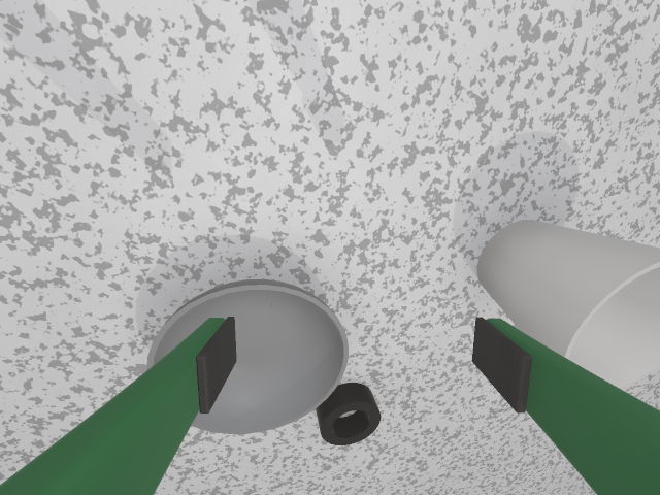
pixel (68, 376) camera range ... 19.7 cm
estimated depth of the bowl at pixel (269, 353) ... 21.9 cm
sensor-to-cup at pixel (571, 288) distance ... 15.7 cm
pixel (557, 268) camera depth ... 16.9 cm
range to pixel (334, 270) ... 20.7 cm
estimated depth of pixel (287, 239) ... 19.0 cm
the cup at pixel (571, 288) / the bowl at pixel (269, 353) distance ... 18.5 cm
